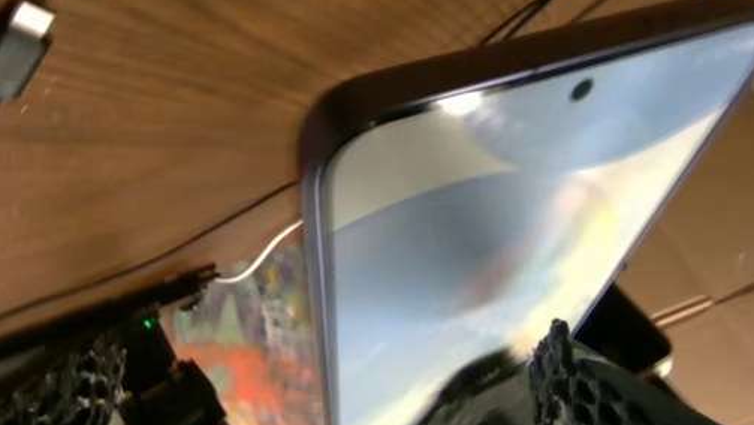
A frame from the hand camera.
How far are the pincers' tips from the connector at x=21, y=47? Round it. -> about 10 cm
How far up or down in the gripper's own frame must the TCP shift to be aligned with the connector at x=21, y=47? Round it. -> up 5 cm
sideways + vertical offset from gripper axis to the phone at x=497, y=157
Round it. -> right 3 cm, up 4 cm
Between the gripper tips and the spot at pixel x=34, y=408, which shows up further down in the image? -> the spot at pixel x=34, y=408
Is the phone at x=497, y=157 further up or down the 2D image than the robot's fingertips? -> up
